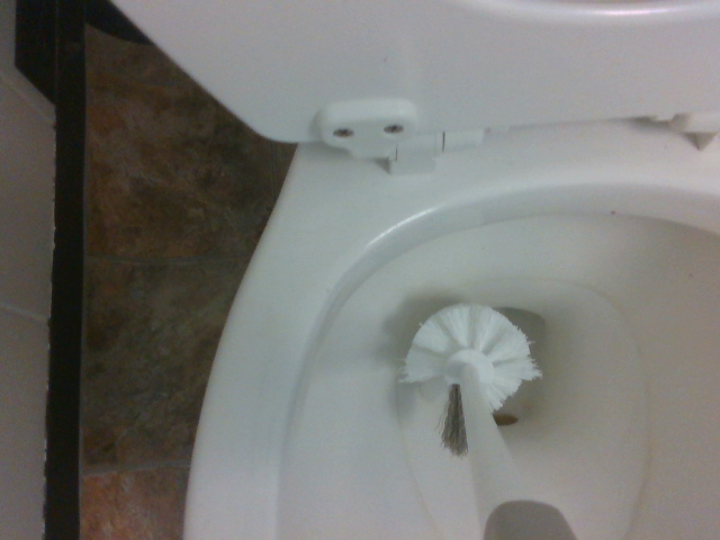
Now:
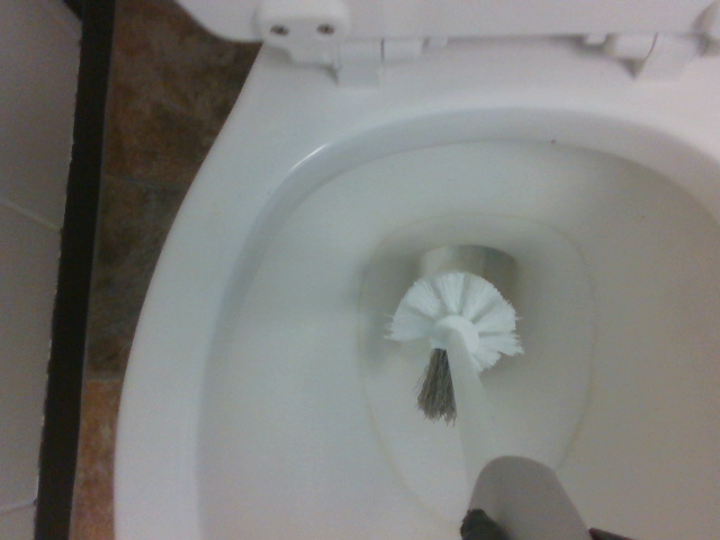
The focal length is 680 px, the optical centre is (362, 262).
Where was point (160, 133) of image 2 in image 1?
[142, 209]
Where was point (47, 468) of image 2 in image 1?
out of view
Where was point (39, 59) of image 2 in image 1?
[12, 144]
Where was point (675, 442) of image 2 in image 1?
out of view
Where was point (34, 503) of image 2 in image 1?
out of view
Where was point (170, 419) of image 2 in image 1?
out of view
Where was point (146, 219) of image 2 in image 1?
[136, 300]
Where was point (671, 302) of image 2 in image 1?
out of view
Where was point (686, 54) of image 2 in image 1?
out of view
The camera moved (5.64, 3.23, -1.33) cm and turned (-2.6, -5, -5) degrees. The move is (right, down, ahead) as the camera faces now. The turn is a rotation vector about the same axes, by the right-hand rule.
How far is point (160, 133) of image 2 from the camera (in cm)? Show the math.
Same point in image 1: (142, 209)
Lens distortion: small
Corrected for the turn = (142, 209) rotated by (2.6, 5, 5) degrees = (212, 163)
Shift in x = 212 − 160 = 52 px
Pixels from centre = 212 − 362 = -150 px
Depth = (focal length × move right − pixels from centre × move ahead) ÷ shift = (680 × 5.64 − (-150) × (-1.33)) ÷ 52 = (3835.2 − 199.5) ÷ 52 = 3635.7 ÷ 52 = 69.9 cm
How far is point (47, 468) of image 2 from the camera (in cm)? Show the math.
Same point in image 1: out of view, so can't triangulate
Depth ≈ 65.7 cm
